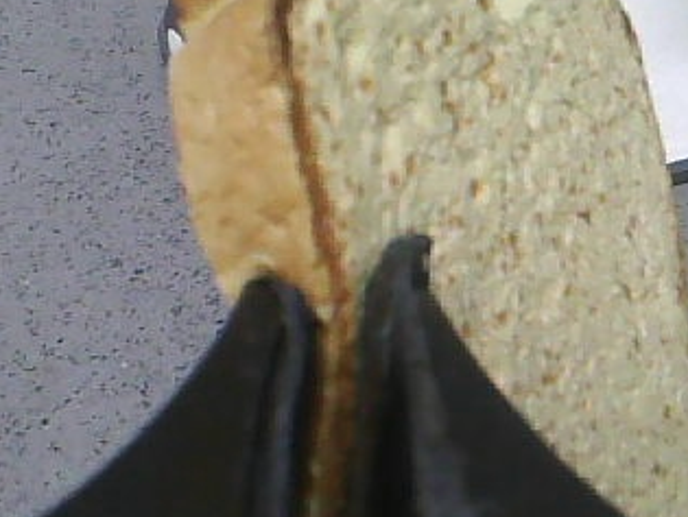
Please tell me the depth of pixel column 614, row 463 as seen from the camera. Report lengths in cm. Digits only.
17.3

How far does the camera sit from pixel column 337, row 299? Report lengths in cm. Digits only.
12.1

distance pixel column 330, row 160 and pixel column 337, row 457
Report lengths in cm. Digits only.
3.3

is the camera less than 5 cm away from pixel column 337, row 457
no

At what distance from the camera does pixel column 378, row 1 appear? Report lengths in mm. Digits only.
131

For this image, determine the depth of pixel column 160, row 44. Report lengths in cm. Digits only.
49.6

